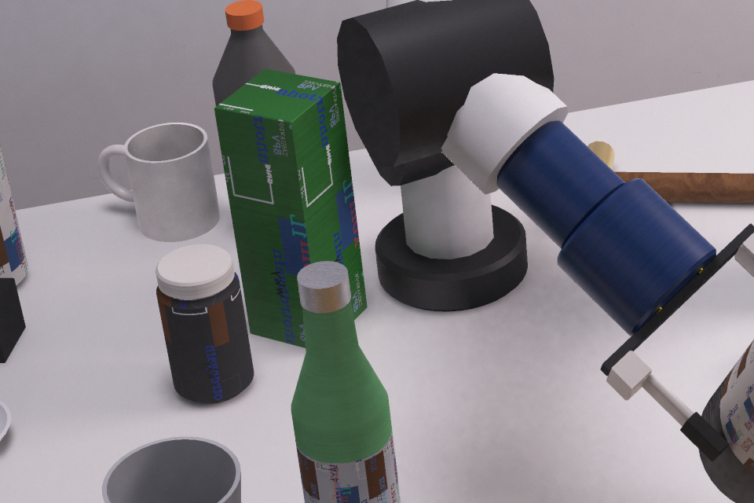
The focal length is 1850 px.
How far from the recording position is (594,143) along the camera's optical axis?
1608 millimetres

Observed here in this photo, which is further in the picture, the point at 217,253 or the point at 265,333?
the point at 265,333

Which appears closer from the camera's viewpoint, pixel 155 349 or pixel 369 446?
pixel 369 446

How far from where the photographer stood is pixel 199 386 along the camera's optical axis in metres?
1.364

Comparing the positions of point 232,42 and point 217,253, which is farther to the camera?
point 232,42

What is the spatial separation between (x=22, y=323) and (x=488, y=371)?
15.08 inches

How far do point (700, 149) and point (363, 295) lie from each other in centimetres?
36.6

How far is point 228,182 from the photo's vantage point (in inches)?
54.36

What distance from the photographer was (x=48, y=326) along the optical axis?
1492 millimetres

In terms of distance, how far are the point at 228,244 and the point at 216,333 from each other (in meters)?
0.240

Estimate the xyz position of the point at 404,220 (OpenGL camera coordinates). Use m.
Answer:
(0.021, 0.025, -1.467)

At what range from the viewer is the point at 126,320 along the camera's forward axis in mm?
1488

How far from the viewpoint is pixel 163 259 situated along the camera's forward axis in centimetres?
135.2

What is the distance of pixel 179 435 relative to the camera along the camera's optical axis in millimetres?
1349

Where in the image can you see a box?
[288, 194]

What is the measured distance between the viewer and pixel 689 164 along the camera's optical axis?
161.3cm

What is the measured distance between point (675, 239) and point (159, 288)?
0.442 metres

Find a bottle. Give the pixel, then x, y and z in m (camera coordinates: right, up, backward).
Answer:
(339, 401), at (-0.022, -0.089, -1.101)

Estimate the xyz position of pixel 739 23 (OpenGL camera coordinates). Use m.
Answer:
(0.382, 0.240, -1.952)
